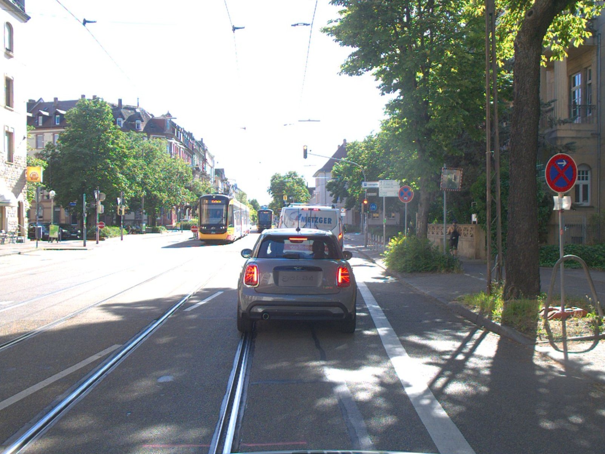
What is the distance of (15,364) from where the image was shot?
21.8 feet

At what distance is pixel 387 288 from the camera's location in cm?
1550

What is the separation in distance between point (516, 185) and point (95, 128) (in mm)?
55985

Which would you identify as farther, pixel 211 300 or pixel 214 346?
pixel 211 300

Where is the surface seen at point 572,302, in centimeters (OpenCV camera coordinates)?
(476, 127, 1073)

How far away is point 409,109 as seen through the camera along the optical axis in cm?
2010

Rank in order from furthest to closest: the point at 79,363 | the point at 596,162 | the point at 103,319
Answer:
the point at 596,162 > the point at 103,319 > the point at 79,363

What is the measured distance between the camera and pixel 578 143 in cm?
2712

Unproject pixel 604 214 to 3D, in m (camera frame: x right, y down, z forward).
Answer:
(11.83, -0.45, 23.77)

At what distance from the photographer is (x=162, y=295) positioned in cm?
1294

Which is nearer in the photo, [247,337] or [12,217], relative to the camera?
[247,337]

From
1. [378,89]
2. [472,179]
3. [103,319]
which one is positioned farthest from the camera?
[472,179]

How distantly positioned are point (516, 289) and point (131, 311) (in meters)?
6.94

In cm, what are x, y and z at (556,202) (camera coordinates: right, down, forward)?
(1120, -103, 2679)

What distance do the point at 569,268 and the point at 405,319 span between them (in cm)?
1175

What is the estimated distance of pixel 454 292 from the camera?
14.3m

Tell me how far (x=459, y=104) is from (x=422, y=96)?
3.19m

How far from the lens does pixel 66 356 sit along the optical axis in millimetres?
7060

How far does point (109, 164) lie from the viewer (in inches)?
2364

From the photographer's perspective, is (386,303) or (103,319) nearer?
(103,319)

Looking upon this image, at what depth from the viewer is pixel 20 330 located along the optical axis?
895 centimetres

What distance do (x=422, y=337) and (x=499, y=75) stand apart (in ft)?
20.1

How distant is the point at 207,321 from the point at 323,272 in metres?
2.45
